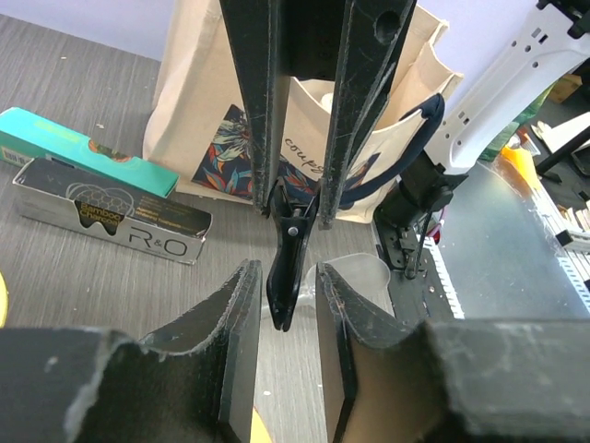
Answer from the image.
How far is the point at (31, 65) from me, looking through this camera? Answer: Roughly 0.486 meters.
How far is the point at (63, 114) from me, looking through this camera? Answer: Roughly 0.460 meters.
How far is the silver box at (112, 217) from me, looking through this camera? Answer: Roughly 0.365 meters.
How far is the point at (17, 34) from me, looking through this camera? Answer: Roughly 0.507 meters.
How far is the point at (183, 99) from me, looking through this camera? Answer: Roughly 0.362 meters.
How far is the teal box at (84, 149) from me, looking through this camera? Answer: Roughly 0.388 meters.
